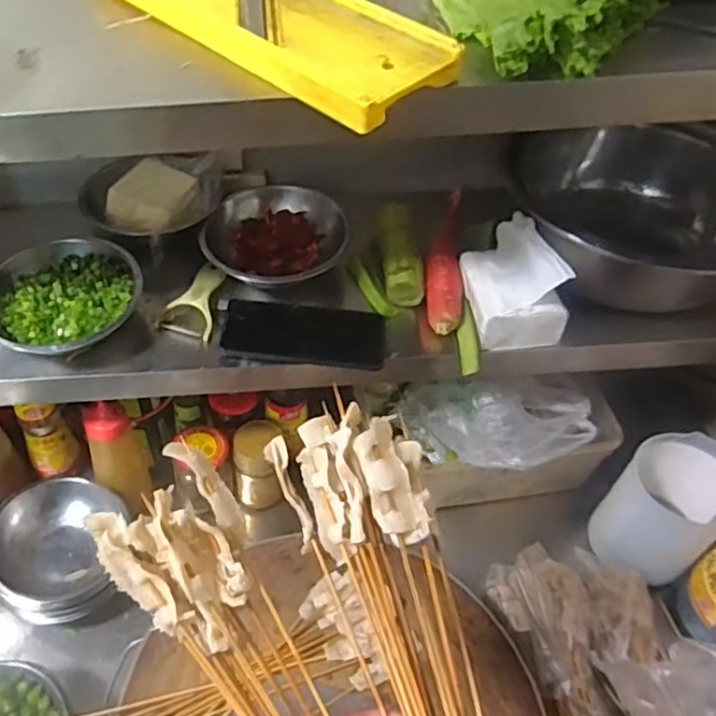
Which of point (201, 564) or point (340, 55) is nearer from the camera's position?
point (201, 564)

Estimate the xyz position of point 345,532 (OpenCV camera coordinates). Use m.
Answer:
(-0.008, 0.094, 0.358)

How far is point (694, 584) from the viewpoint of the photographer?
831 millimetres

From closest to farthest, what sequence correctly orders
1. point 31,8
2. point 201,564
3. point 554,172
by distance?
point 201,564
point 31,8
point 554,172

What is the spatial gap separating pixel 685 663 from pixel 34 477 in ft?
2.54

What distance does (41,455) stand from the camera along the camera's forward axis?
849 millimetres

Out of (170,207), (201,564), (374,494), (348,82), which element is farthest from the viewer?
(170,207)

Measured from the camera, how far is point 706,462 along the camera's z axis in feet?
2.82

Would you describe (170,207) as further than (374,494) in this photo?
Yes

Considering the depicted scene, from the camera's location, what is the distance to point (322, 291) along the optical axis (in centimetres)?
82.6

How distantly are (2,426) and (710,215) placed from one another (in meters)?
0.88

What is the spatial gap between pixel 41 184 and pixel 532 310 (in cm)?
65.5

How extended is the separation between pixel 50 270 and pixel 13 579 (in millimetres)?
360

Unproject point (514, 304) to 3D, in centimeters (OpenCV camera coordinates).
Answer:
(14.8, -5.1, 69.1)

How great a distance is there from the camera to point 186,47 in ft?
1.68

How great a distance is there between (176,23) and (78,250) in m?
0.28

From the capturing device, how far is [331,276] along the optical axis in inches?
32.90

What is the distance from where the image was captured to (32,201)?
0.88 m

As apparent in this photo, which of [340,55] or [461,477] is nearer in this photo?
[340,55]

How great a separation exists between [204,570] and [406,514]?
0.346ft

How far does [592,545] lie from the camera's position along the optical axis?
91.0 centimetres

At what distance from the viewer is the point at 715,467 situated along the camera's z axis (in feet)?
2.81

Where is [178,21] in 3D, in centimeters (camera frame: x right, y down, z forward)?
(-14.5, -26.6, 53.3)
